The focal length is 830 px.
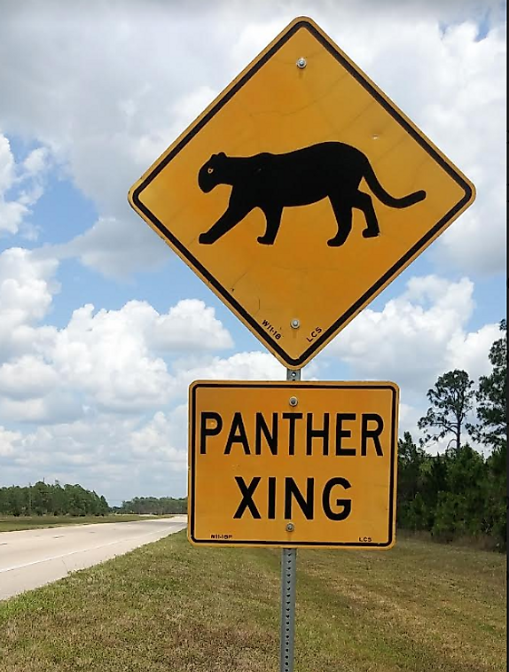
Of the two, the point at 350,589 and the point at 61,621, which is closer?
the point at 61,621

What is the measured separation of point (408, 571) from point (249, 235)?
71.8 feet

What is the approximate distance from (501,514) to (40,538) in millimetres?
18463

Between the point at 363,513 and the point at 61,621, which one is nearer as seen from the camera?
the point at 363,513

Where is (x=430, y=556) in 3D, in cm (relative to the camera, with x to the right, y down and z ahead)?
(618, 774, 2908)

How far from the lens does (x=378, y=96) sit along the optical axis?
292 cm

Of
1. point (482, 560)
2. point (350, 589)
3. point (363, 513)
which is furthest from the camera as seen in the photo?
point (482, 560)

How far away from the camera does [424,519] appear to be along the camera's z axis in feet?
135

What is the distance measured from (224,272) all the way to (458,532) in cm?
3605

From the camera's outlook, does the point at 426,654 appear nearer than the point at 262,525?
No

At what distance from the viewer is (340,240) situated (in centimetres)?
288

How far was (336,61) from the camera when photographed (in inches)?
116

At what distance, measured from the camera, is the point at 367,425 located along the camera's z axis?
2.79m

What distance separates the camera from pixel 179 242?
2.90 m

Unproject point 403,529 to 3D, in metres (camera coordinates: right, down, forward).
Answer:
(7.89, 10.23, 43.75)

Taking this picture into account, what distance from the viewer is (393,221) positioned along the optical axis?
2.87m

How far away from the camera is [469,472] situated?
3559 centimetres

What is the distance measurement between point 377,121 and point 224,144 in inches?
21.4

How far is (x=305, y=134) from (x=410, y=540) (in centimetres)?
3934

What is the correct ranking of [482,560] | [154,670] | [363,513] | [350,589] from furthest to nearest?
[482,560], [350,589], [154,670], [363,513]

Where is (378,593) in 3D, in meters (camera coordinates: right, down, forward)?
(2.58, 5.37, 17.27)

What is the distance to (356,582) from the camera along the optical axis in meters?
19.2

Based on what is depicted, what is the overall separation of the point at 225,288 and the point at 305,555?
23.4 m
